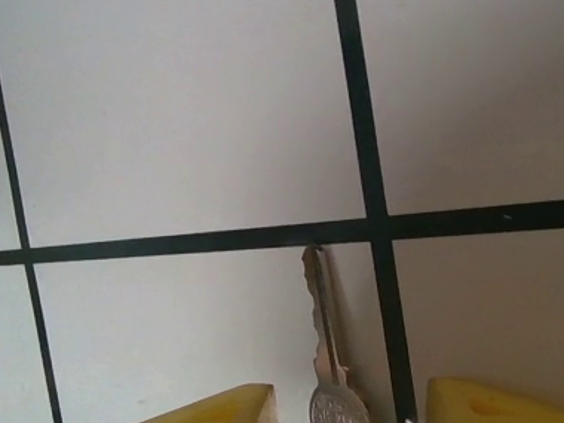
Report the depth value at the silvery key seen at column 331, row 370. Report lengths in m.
0.102 meters
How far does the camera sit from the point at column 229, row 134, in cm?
10.9 centimeters
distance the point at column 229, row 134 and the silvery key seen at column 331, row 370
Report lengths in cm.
4.6 centimeters
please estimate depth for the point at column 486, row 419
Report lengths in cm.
7.3 centimeters
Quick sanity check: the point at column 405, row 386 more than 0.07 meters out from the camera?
yes
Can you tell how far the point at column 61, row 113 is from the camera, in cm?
13.7 centimeters
